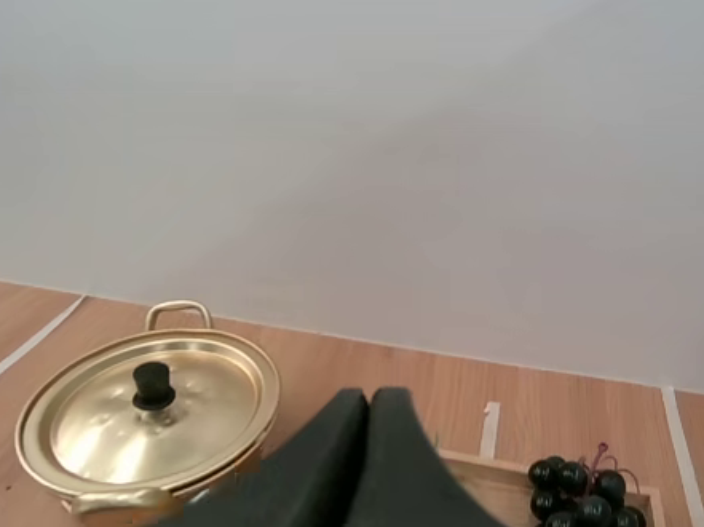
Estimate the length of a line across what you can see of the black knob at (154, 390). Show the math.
Real size ~ 3.3 cm
Edge pixels: (154, 361), (154, 409)
Size in the image = 409 - 361 = 48 px
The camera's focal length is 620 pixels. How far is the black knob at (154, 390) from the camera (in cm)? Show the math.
Depth = focal length * real size / size in the image = 620 * 3.3 / 48 = 42.6 cm
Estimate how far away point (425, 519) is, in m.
0.066
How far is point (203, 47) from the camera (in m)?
0.517
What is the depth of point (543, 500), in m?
0.418
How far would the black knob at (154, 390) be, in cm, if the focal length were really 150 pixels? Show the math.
Depth = focal length * real size / size in the image = 150 * 3.3 / 48 = 10.3 cm
